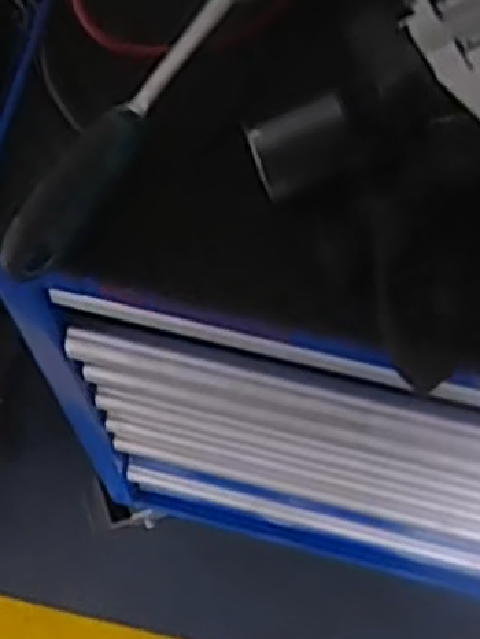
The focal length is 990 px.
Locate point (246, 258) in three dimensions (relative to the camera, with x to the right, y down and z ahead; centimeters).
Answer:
(0.2, -3.0, 50.3)

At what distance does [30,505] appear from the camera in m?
1.429

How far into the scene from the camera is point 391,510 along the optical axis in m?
0.896

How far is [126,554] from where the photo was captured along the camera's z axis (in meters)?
1.475

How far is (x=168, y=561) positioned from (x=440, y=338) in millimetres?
1077

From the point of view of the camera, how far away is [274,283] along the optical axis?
1.643ft

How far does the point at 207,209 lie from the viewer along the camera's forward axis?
1.659 feet

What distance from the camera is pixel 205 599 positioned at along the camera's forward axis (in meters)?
1.509

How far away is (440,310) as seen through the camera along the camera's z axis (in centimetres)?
50.1

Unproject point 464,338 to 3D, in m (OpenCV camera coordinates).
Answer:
(0.109, 0.010, 0.501)

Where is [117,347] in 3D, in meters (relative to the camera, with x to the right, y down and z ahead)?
(-0.079, 0.018, 0.629)

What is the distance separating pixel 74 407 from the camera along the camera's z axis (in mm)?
814

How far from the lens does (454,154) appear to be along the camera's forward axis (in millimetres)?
490
